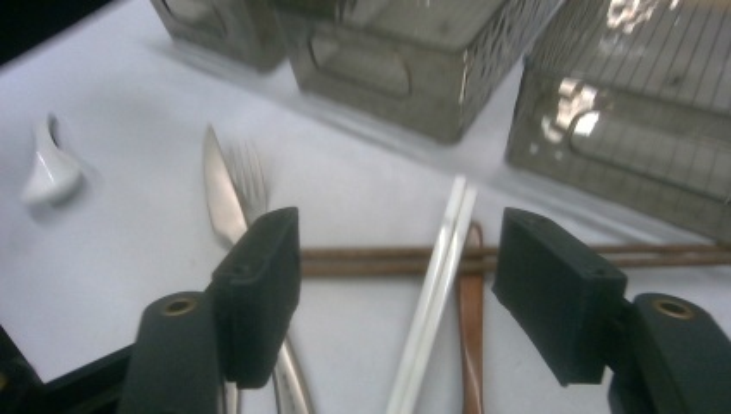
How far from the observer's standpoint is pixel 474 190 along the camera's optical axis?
24.2cm

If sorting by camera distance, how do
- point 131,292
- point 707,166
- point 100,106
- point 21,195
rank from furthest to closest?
point 100,106 → point 21,195 → point 131,292 → point 707,166

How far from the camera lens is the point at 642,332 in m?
0.06

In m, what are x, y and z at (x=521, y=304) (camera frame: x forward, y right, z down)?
(0.089, 0.037, 0.023)

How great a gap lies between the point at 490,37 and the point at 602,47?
14.0 cm

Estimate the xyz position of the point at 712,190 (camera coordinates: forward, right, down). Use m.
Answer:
(0.181, 0.169, -0.008)

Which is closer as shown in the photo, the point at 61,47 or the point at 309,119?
the point at 309,119

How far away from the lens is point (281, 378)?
0.614ft

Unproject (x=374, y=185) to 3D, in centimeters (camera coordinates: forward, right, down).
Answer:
(25.6, 0.7, -1.5)

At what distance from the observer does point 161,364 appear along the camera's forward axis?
0.172 feet

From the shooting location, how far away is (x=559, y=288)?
0.245ft

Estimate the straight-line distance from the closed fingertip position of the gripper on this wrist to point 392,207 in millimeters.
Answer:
132

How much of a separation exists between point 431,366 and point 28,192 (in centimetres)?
31.4

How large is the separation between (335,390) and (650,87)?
300 mm

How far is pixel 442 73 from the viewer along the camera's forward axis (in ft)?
0.71

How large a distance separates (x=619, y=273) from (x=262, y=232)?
72 millimetres

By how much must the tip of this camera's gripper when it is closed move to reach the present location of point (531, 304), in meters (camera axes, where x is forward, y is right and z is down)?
(-0.028, 0.029, 0.015)

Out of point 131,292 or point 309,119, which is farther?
point 309,119

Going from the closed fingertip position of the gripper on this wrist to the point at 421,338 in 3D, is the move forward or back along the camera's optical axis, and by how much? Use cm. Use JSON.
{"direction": "forward", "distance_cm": 8.3}

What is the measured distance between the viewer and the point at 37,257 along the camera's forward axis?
0.26 metres

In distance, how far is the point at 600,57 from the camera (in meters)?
0.29

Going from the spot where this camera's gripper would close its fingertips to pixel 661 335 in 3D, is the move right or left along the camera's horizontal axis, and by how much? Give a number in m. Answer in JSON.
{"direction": "right", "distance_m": 0.037}

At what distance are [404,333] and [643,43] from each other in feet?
0.99

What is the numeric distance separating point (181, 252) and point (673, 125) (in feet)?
0.92

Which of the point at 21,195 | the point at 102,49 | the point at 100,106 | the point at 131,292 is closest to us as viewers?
the point at 131,292

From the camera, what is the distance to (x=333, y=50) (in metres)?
0.26

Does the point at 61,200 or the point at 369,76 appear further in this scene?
the point at 61,200
